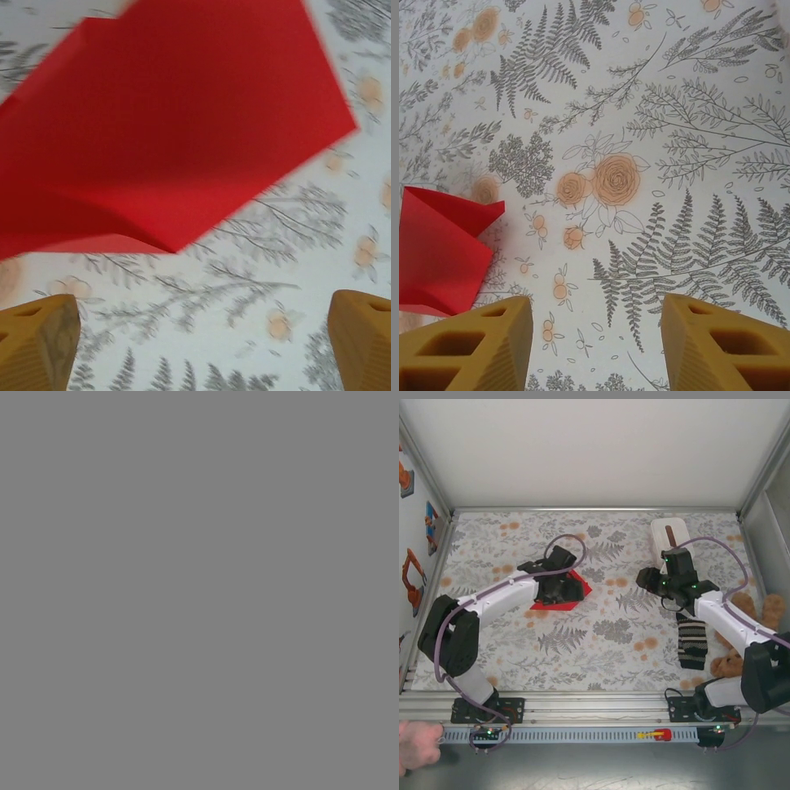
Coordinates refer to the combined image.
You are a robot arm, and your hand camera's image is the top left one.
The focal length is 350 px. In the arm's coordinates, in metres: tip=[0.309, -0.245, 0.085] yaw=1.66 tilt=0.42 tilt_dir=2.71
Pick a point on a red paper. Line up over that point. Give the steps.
Red paper: at (156, 137)
Where the gripper would land: (169, 242)
Offset right in the image ~ -0.007 m
Offset up in the image ~ 0.050 m
Image right, in the arm's axes = (cos(yaw), sin(yaw)) = (cos(1.66), sin(1.66)) = (-0.089, 0.996)
Image up, in the arm's axes = (-sin(yaw), cos(yaw)) = (-0.996, -0.089)
Move = offset right * image right + offset up * image up = -0.007 * (-0.089, 0.996) + 0.050 * (-0.996, -0.089) = (-0.049, -0.011) m
Goal = tip + move = (0.309, -0.245) + (-0.049, -0.011) = (0.260, -0.256) m
Distance to move = sqrt((-0.049)**2 + (-0.011)**2) = 0.050 m
Lined up before the move (within 0.02 m)? 0.050 >= 0.02, so no
